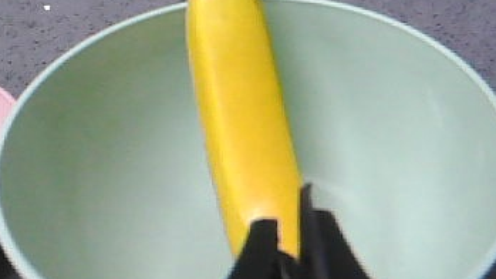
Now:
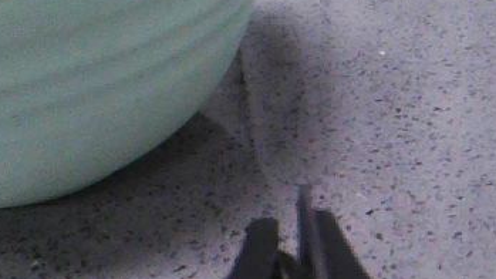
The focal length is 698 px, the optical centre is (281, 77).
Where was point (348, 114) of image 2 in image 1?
out of view
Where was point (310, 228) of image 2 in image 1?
on the gripper
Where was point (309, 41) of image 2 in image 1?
out of view
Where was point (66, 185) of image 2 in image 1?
out of view
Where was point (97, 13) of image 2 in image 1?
out of view
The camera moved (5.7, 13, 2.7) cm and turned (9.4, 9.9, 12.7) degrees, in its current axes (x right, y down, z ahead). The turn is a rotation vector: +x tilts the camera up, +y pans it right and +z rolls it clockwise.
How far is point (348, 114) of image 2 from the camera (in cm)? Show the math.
Same point in image 1: out of view, so can't triangulate
Depth ≈ 27.7 cm
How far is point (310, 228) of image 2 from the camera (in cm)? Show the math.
Same point in image 1: it moves with the camera, so can't triangulate
Depth ≈ 10.7 cm
